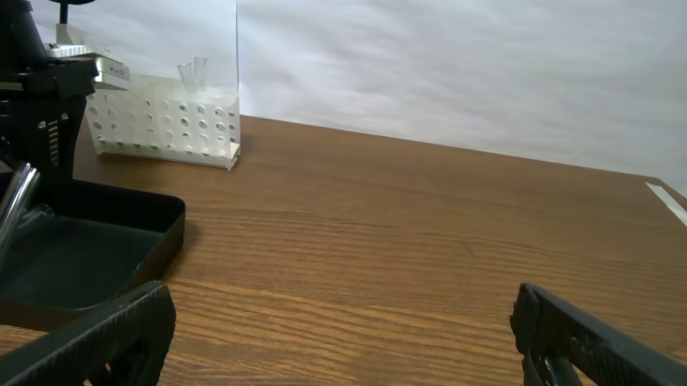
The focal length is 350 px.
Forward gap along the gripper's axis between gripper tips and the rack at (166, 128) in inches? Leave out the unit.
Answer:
14.0
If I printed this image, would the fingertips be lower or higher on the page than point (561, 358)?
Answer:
higher
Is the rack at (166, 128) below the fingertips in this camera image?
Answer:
no
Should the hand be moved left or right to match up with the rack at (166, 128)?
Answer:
left
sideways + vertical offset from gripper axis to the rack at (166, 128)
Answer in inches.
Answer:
9.0 to the left, then 2.4 down
